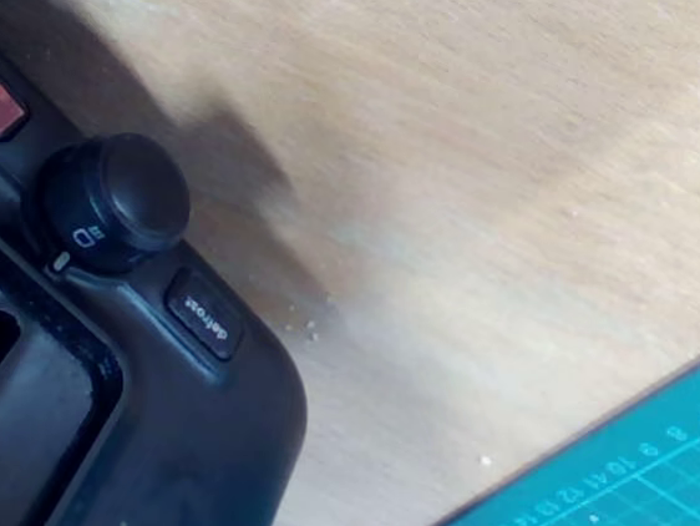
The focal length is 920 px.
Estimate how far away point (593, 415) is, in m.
0.363
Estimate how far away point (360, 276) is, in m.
0.346
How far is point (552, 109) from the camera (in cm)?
28.1
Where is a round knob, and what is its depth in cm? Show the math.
Location: (116, 200)
Edge pixels: (46, 222), (186, 186)
Apparent span = sqrt((186 - 46)^2 + (222 - 186)^2) = 145 px
Physical span ≈ 4.0 cm
Depth = focal length * physical span / apparent span = 920 * 4.0 / 145 = 25.4 cm
